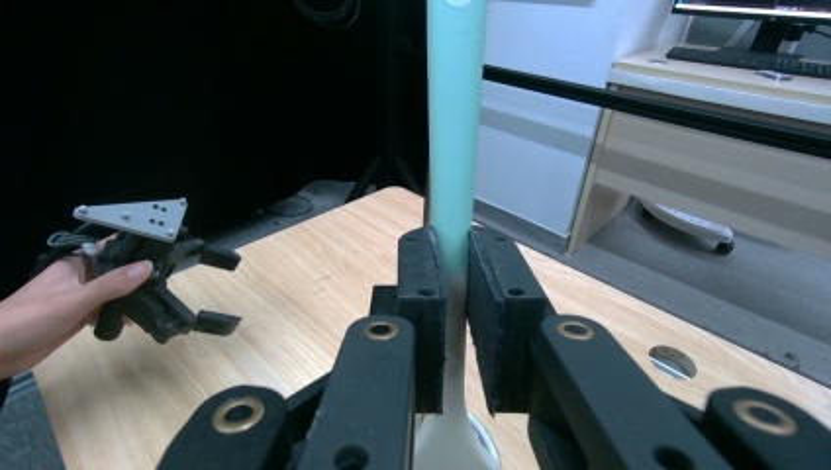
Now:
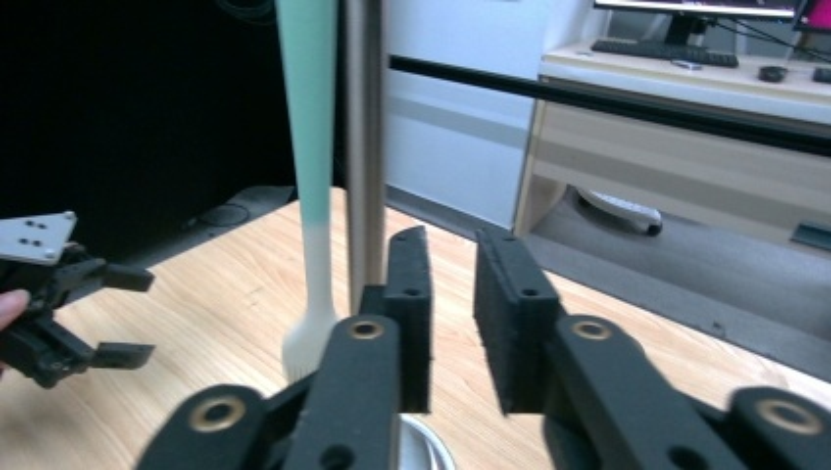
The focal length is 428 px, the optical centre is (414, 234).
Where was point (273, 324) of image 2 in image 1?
[337, 309]
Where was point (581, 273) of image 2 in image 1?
[638, 287]
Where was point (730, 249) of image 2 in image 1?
[812, 275]
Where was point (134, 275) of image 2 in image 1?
[225, 255]
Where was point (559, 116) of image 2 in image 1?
[626, 125]
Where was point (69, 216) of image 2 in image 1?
[183, 202]
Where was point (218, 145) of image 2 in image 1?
[289, 141]
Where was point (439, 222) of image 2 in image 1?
[495, 226]
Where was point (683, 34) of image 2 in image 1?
[773, 41]
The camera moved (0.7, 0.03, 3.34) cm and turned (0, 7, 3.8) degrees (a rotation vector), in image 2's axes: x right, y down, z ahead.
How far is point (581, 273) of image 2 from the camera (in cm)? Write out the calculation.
Match in image 1: (638, 287)
Lens distortion: small
Without the rotation = (638, 287) rotated by (0, -7, -3.8) degrees = (578, 272)
Parallax in x = 578 - 581 = -3 px, too small to triangulate
Depth ≈ 158.9 cm
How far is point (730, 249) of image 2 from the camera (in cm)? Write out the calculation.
Match in image 1: (812, 275)
Lens distortion: small
Without the rotation = (812, 275) rotated by (0, -7, -3.8) degrees = (726, 249)
Parallax in x = 726 - 730 = -4 px, too small to triangulate
Depth ≈ 177.6 cm
